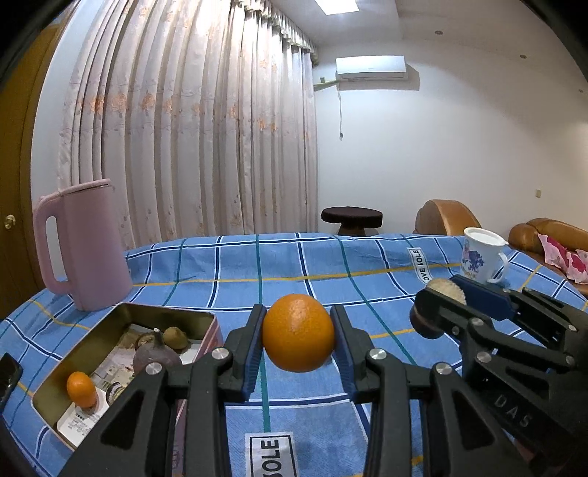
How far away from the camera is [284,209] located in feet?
6.963

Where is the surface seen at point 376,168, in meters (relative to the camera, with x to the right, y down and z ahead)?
(0.914, -0.963, 2.339)

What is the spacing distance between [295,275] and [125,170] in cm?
91.9

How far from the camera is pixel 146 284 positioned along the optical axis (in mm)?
365

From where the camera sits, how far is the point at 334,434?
0.432 ft

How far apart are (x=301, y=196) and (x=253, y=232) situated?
0.870 m

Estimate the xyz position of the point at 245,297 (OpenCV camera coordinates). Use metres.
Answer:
(-0.077, 0.068, 0.338)

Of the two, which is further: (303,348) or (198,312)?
(198,312)

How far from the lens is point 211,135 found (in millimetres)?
1162

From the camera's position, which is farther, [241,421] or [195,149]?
[195,149]

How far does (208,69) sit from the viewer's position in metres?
0.969

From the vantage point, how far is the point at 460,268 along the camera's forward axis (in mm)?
394

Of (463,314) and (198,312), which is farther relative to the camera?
(198,312)

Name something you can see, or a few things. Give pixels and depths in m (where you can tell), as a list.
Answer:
- pink jug (83,244)
- blue checked tablecloth (279,268): 0.396 m

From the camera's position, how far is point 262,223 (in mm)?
1785

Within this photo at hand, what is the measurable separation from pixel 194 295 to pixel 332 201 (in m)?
2.473

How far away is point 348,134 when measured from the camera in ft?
7.601

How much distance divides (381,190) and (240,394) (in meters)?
2.647
